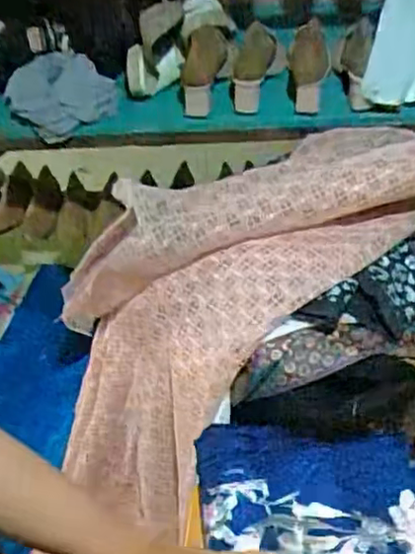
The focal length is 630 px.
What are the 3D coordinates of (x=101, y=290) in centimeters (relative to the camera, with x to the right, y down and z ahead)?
(-17.7, 2.7, 107.6)

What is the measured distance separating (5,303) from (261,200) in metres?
0.962

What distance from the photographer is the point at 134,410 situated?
1.110 m

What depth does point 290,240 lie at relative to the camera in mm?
976

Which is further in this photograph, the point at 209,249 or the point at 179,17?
the point at 179,17

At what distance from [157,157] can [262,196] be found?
81.1 cm

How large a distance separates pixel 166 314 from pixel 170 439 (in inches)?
8.82

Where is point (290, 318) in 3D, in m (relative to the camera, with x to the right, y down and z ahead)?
(0.119, 0.062, 0.914)

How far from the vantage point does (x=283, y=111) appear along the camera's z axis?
1.262m

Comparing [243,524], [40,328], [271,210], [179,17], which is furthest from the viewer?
[40,328]

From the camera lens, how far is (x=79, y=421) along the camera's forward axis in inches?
48.65

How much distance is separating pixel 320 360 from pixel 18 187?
3.698 feet

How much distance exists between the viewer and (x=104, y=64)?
1293mm

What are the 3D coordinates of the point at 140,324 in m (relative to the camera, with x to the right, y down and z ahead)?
(-0.111, 0.082, 1.062)

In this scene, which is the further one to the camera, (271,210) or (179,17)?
(179,17)

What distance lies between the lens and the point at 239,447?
0.646 meters

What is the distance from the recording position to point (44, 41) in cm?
128.1

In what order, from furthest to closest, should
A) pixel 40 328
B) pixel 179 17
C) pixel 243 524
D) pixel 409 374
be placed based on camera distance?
pixel 40 328
pixel 179 17
pixel 409 374
pixel 243 524

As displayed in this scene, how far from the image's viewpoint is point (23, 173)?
1767mm

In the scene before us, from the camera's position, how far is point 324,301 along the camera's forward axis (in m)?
0.914

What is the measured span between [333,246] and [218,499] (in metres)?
0.482

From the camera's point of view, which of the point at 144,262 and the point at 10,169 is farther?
the point at 10,169

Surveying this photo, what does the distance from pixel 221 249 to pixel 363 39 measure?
0.484 metres
